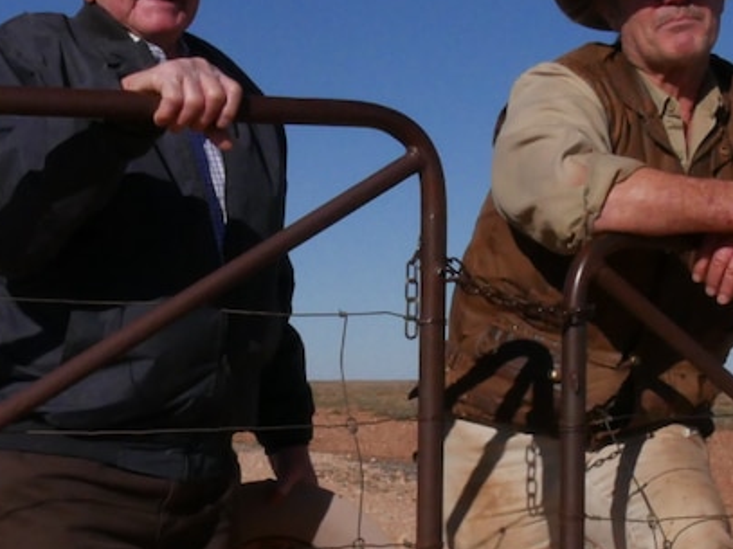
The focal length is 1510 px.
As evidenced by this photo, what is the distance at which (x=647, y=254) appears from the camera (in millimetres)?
3350

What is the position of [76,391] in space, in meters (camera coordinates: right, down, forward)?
(-0.55, 0.22, 2.86)

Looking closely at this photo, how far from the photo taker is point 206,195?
10.0ft

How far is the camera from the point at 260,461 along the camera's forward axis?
1408 cm

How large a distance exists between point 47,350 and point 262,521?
2.57ft

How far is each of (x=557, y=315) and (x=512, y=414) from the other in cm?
39

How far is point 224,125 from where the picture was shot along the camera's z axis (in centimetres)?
268

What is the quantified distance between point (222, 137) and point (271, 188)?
1.77 ft

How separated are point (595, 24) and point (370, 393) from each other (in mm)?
55168

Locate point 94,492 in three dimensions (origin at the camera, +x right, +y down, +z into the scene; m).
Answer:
(-0.52, 0.42, 2.90)

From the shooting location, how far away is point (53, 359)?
2.86m

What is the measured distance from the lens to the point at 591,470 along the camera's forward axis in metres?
3.46

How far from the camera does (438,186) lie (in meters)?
3.04

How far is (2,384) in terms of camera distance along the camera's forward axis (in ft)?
9.44

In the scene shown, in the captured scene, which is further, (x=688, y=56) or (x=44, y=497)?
(x=688, y=56)

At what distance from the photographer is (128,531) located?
295cm

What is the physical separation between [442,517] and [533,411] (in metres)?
0.45

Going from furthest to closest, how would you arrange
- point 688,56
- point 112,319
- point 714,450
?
point 714,450
point 688,56
point 112,319

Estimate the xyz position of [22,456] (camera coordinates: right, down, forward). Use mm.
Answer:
(-657, 347, 2887)

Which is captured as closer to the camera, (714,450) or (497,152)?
(497,152)

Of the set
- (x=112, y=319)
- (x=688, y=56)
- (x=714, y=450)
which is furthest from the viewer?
(x=714, y=450)

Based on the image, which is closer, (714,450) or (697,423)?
(697,423)

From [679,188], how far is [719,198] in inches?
3.3
